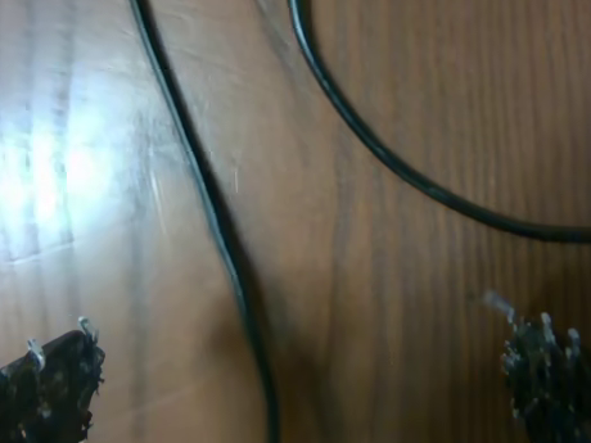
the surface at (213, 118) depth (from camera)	132mm
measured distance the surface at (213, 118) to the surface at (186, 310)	63mm
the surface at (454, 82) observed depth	133mm
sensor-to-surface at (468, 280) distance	137mm
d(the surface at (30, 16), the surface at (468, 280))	165mm
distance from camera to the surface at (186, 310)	137mm
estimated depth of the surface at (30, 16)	129mm
